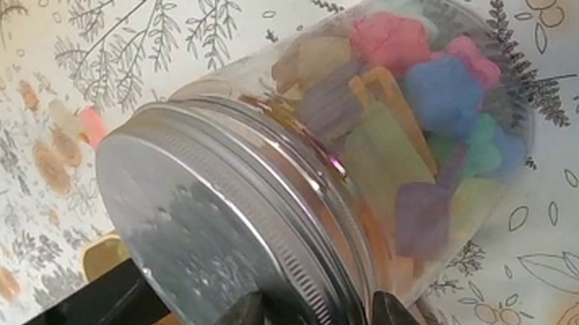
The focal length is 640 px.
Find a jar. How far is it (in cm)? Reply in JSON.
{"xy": [317, 174], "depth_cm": 13.2}
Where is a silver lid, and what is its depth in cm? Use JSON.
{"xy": [223, 210], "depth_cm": 12.9}
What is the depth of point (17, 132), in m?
0.440
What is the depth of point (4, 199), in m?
0.522
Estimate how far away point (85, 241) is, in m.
0.461
